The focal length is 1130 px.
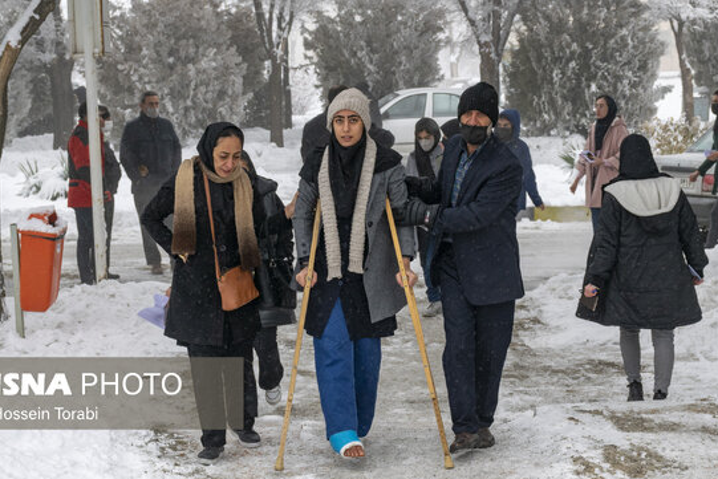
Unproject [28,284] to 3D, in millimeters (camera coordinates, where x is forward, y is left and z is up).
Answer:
(8500, 2480, -338)

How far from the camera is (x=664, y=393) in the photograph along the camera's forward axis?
6617mm

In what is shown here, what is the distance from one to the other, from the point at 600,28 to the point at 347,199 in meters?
23.1

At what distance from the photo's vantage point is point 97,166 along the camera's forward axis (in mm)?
10139

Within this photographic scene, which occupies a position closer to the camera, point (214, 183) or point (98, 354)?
point (214, 183)

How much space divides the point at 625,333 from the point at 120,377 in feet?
10.5

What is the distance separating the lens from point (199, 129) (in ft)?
92.5

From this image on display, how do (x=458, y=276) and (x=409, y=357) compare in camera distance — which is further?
(x=409, y=357)

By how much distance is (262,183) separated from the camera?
5.82 meters

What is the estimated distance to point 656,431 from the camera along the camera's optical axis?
5531 millimetres

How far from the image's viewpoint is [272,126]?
1111 inches

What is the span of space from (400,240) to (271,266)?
0.68 m

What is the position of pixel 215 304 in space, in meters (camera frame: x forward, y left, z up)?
(5.55, 0.70, -0.32)

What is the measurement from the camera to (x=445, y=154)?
5.77 meters

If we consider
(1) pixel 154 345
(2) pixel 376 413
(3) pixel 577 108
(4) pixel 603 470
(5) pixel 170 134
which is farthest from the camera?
(3) pixel 577 108

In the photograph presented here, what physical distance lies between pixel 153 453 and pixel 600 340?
4193 millimetres

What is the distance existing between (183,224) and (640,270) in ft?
8.53

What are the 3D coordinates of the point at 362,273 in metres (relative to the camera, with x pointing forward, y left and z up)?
(5.47, -0.02, -0.17)

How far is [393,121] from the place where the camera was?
23.7m

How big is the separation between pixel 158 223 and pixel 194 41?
22882 mm

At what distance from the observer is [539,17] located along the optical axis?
90.1 ft

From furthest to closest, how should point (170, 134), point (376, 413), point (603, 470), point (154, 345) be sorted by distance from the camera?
1. point (170, 134)
2. point (154, 345)
3. point (376, 413)
4. point (603, 470)

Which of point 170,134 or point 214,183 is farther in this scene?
point 170,134
